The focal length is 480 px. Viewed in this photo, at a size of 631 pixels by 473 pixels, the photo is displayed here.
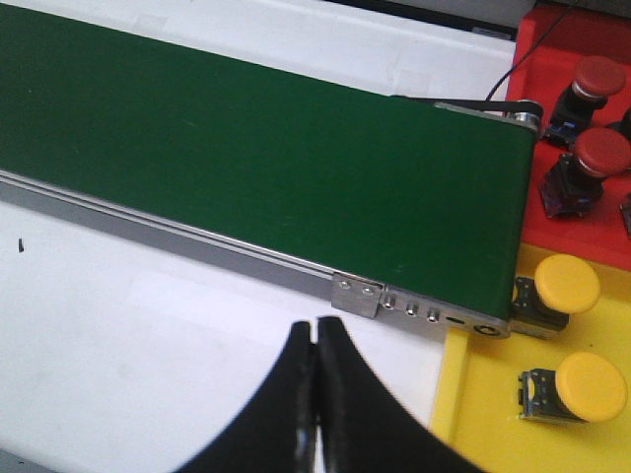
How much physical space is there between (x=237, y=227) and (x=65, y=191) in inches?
4.93

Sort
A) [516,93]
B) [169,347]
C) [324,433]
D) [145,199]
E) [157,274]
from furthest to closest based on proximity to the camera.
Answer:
[516,93] → [157,274] → [169,347] → [145,199] → [324,433]

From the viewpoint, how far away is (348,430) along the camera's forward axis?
70 millimetres

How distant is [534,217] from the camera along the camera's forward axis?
1.314 feet

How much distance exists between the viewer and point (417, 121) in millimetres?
362

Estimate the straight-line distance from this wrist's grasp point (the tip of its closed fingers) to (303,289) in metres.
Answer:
0.266

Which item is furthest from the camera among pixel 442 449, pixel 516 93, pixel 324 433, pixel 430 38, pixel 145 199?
pixel 430 38

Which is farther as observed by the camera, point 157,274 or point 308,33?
point 308,33

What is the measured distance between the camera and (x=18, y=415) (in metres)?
0.342

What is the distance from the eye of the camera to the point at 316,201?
334mm

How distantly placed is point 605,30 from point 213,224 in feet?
1.311

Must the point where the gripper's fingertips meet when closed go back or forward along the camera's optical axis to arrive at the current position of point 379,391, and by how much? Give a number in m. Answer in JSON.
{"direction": "back", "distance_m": 0.036}

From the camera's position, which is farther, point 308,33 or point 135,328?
point 308,33

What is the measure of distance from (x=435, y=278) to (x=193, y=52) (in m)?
0.260

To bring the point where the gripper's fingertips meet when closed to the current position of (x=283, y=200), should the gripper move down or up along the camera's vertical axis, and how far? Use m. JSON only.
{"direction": "up", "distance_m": 0.049}

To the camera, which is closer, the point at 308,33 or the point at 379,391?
the point at 379,391

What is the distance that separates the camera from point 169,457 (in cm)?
32.9

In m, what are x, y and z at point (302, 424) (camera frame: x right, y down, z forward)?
(-0.002, 0.030, 0.073)

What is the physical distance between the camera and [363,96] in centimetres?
37.3

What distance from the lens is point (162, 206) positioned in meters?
0.334

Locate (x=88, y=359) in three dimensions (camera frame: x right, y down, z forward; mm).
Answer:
(-164, 98, 359)

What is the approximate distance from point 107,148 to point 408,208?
22.0 cm

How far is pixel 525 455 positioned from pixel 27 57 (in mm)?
475

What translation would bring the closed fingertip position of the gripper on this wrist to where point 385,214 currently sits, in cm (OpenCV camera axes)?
(4.7, -3.9, 21.3)

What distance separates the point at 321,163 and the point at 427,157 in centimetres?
7.6

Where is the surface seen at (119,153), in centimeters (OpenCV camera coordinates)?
(-13.9, -5.2, 35.4)

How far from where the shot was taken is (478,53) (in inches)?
19.08
